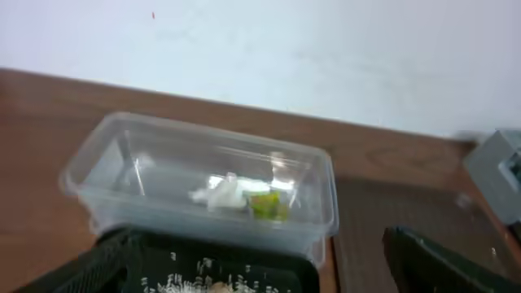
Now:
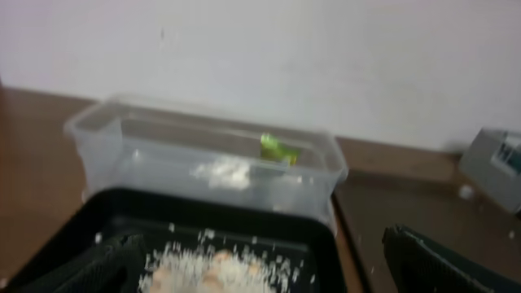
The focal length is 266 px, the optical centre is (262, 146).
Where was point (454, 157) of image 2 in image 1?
[463, 148]
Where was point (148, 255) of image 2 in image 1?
[152, 288]
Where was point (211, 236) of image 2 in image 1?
[208, 265]
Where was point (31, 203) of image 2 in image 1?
[45, 232]
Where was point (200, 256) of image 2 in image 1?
[199, 289]
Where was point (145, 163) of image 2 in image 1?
[142, 211]
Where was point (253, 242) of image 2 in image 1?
[246, 271]
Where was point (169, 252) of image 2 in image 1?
[171, 285]
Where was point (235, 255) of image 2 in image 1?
[230, 286]
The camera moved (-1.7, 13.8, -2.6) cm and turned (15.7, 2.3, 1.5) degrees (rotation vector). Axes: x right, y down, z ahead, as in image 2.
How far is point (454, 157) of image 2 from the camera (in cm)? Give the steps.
Match in image 1: (463, 148)
Lens distortion: small
Without the rotation = (463, 148) rotated by (-15.7, -2.3, -1.5) degrees = (455, 216)
Shift in y = 216 - 157 = 59 px
Pixels from centre = 216 - 146 = 70 px
Depth = (focal length * move down - pixels from centre * move ahead) / shift = (266 * 13.8 - 70 * (-2.6)) / 59 = (3670.8 - (-182)) / 59 = 3852.8 / 59 = 65.3 cm
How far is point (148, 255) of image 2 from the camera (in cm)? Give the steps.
Match in image 1: (152, 288)
Lens distortion: small
Without the rotation = (152, 288) rotated by (-15.7, -2.3, -1.5) degrees = (118, 410)
Shift in y = 410 - 255 = 155 px
Pixels from centre = 410 - 146 = 264 px
Depth = (focal length * move down - pixels from centre * move ahead) / shift = (266 * 13.8 - 264 * (-2.6)) / 155 = (3670.8 - (-686.4)) / 155 = 4357.2 / 155 = 28.1 cm
